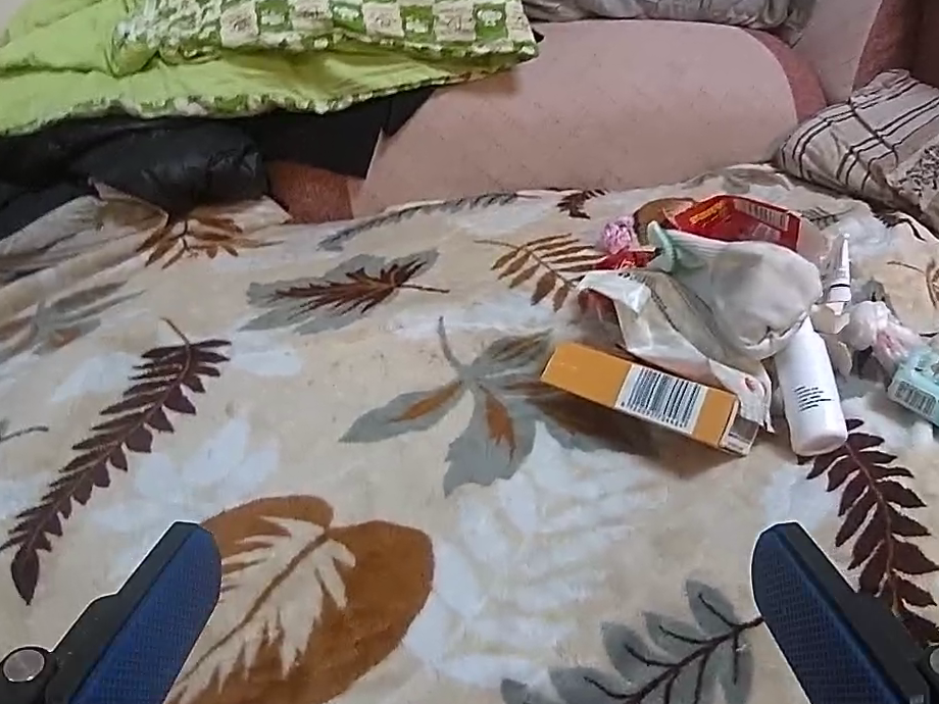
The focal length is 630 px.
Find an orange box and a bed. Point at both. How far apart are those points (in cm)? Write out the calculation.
Orange box: at (645, 397), depth ~ 28.7 cm
Bed: at (328, 382), depth ~ 35.2 cm
Offset in the image plane ~ 16.5 cm
Depth offset = 35.2 - 28.7 = 6.5 cm
Straight-line distance = sqrt(offset in the image plane**2 + depth offset**2) = sqrt(16.5**2 + 6.5**2) = 17.7 cm
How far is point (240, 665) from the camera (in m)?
0.183
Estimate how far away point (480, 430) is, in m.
0.314
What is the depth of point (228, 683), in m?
0.177
